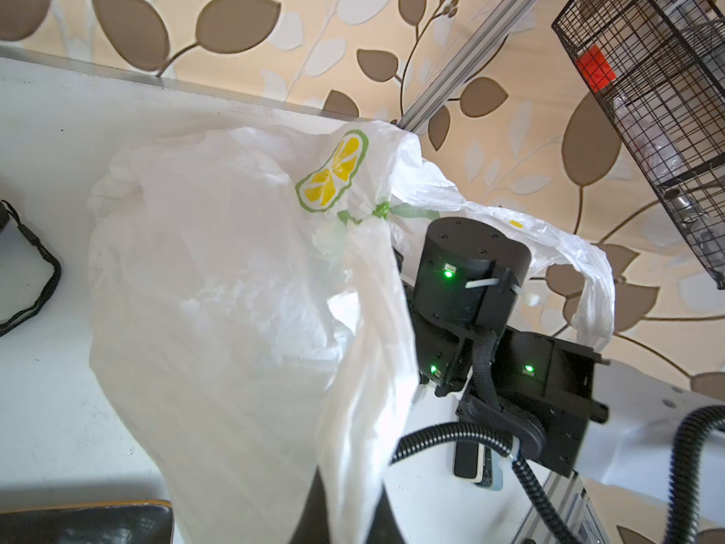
- which nearer pixel column 413, row 88 vs the table located at column 10, row 376: The table located at column 10, row 376
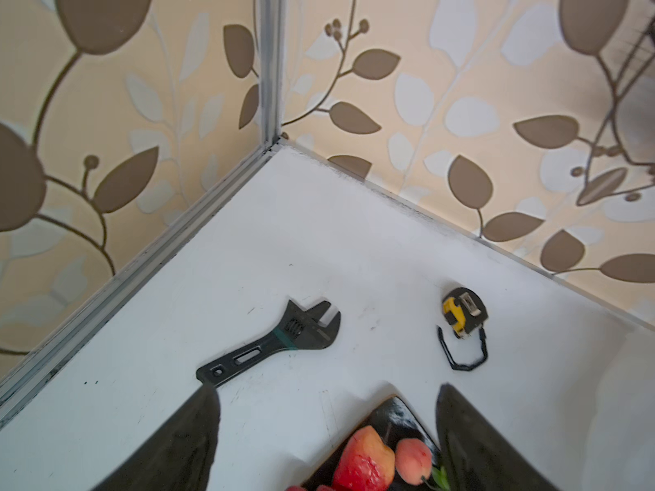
- which nearer pixel column 556, row 311 vs the wrench located at column 272, row 340: The wrench located at column 272, row 340
